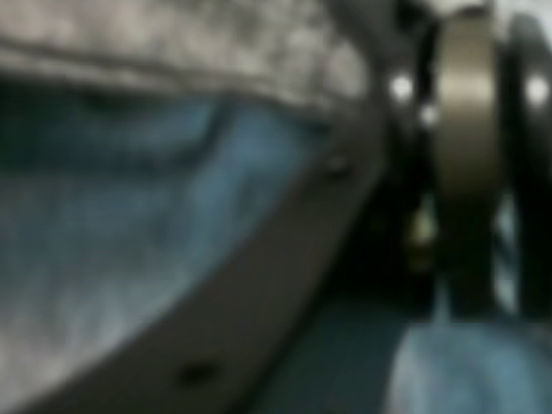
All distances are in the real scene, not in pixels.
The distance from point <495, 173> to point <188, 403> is 1.9in.
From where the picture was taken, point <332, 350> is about 3.0in away.
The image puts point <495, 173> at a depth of 3.6in.
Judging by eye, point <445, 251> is 3.7in from the camera.
